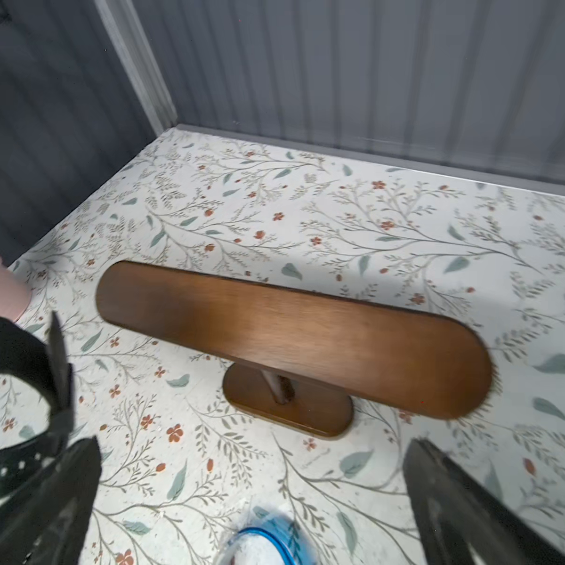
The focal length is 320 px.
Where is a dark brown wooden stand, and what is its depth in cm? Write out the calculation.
Pixel: (314, 348)
Edge pixels: (136, 331), (485, 394)
Span in the image = sqrt((485 - 136)^2 + (394 - 331)^2) = 355 px
True span ≈ 19.9 cm
Depth = focal length * true span / span in the image = 320 * 19.9 / 355 = 17.9 cm
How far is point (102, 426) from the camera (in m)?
0.34
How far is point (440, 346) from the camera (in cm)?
15.3
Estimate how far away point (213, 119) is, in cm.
68.5
